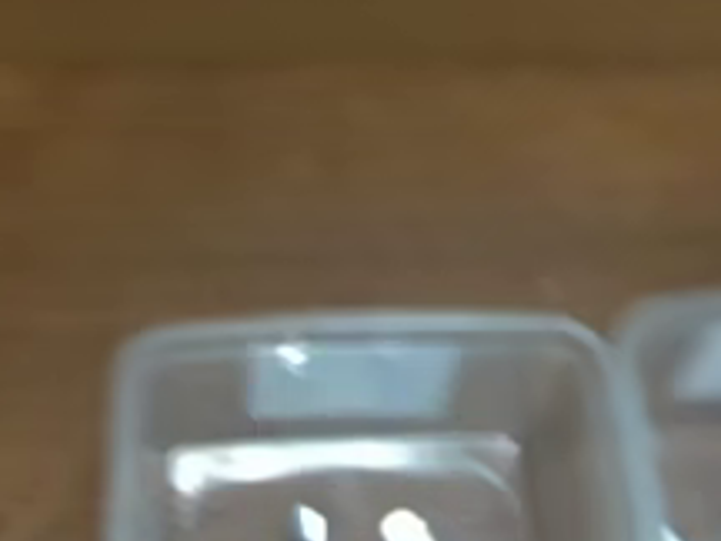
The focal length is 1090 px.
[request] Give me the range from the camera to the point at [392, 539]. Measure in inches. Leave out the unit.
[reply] 18.7
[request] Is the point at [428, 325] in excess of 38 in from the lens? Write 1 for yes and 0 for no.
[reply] 0
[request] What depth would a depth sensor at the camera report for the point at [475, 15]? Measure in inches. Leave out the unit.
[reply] 22.9
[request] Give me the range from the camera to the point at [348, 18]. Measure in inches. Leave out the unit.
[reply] 22.7
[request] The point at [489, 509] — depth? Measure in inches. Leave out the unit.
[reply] 19.1
